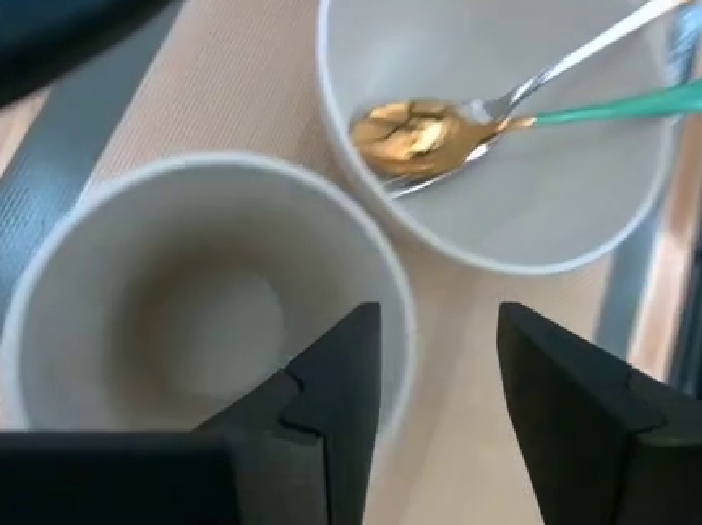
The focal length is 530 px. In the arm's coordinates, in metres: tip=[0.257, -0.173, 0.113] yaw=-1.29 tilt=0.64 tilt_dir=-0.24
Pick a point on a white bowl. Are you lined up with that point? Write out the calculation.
White bowl: pixel (451, 15)
Going straight down, the gripper lands at: (316, 337)
Error right in the picture ≈ 0.054 m
Error up in the picture ≈ 0.151 m
Picture right, in the arm's axes = (cos(yaw), sin(yaw)) = (cos(-1.29), sin(-1.29)) = (0.277, -0.961)
Picture up, in the arm's axes = (-sin(yaw), cos(yaw)) = (0.961, 0.277)
Move = error right × picture right + error up × picture up = 0.054 × (0.277, -0.961) + 0.151 × (0.961, 0.277) = (0.160, -0.010) m
Goal = tip + move = (0.257, -0.173) + (0.160, -0.010) = (0.417, -0.183) m
Distance to move = √(0.160² + (-0.010)²) = 0.160 m
Lined up (within 0.02 m)? 0.160 ≥ 0.02, so no
